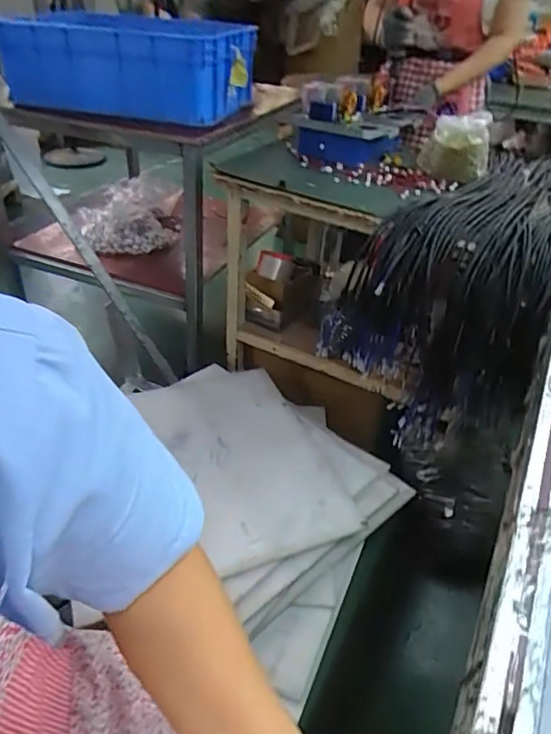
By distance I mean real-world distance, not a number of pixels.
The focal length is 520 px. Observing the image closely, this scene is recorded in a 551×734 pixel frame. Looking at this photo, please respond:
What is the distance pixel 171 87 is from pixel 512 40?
103.5 cm

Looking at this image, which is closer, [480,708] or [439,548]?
[480,708]

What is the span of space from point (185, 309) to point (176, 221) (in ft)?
1.618

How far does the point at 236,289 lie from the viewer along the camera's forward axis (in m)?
1.447

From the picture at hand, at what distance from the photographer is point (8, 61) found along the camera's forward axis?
1209 mm

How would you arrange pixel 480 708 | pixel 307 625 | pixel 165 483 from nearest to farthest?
1. pixel 165 483
2. pixel 480 708
3. pixel 307 625

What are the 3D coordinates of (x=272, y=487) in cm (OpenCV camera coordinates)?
(-0.7, 27.2, 117.9)

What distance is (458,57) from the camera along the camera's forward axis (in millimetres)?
1534

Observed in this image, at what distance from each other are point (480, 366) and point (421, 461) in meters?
0.325

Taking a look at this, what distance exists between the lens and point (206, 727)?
29.2 cm

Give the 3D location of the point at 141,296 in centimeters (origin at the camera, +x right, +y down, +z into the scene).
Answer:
(-42.3, -22.1, 162.8)

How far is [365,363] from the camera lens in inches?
48.00

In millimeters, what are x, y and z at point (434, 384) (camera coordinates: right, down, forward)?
(376, 42, 1235)

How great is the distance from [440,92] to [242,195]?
868mm

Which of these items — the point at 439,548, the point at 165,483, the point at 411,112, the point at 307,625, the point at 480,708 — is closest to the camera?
the point at 165,483

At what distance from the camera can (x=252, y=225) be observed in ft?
6.905

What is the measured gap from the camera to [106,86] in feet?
3.989

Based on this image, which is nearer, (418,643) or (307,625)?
(307,625)

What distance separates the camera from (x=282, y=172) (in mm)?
1352

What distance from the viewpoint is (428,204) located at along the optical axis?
111.7 centimetres

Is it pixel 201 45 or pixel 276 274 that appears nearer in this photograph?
pixel 201 45

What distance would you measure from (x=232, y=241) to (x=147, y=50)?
45.1cm

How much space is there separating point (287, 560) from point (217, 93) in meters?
1.036
